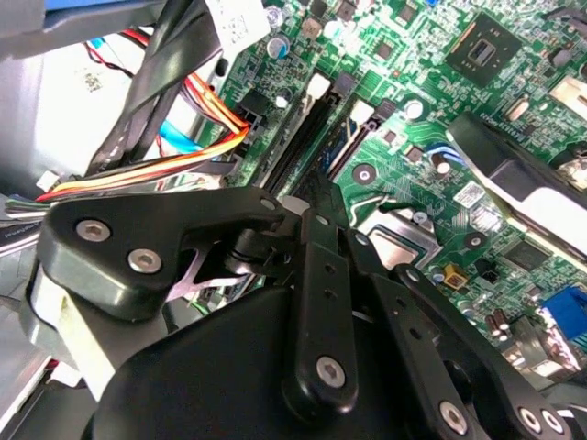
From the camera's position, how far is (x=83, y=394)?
25.4 cm

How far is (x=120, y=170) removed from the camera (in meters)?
0.135

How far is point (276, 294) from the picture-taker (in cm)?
8.8

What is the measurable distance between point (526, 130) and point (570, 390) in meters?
0.129

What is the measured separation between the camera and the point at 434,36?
14.5 centimetres

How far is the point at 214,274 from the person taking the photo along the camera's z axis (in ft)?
0.359

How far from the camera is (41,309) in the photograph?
0.261 feet

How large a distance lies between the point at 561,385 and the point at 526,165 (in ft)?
0.464

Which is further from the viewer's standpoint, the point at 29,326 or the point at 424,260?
the point at 424,260

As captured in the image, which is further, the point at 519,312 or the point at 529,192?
the point at 519,312

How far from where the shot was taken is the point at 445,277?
20.9 cm

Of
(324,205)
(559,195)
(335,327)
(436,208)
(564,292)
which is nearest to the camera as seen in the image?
(335,327)

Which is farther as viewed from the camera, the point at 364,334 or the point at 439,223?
the point at 439,223

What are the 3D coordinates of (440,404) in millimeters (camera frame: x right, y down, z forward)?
(28, 36, 68)

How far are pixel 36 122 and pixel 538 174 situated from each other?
9.45 inches

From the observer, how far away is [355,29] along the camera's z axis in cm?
14.6

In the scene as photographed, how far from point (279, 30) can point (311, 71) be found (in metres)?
0.021

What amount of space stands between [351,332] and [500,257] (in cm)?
16.6

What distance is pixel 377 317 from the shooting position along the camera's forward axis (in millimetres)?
93

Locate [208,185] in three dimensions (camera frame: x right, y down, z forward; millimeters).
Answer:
(-39, -15, 169)

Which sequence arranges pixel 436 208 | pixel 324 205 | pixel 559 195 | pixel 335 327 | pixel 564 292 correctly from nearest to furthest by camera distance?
pixel 335 327, pixel 559 195, pixel 324 205, pixel 436 208, pixel 564 292

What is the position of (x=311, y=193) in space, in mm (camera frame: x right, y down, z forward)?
(8, -10, 154)

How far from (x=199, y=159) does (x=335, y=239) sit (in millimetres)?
62
